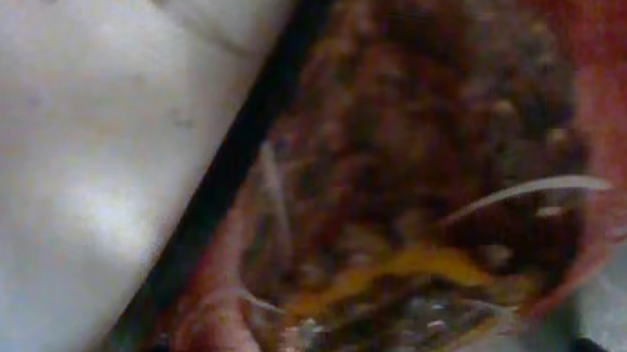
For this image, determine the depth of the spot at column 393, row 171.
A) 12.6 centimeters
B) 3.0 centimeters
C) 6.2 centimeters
C
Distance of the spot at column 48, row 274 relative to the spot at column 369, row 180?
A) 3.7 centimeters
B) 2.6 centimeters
A
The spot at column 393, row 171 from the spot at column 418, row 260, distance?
1.0 centimeters
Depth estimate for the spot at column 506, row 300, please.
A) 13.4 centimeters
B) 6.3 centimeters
B
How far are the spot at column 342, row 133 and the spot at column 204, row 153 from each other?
1.8 centimeters
